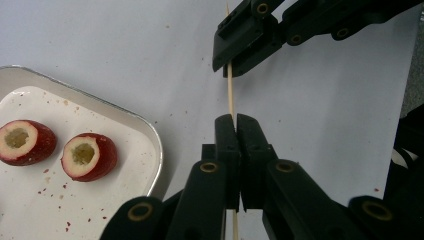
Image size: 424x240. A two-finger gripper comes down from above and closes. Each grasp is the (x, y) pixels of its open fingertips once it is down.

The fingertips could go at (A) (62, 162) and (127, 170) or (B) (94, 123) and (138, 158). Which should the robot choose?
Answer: A

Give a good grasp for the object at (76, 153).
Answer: [[82, 200], [109, 121]]

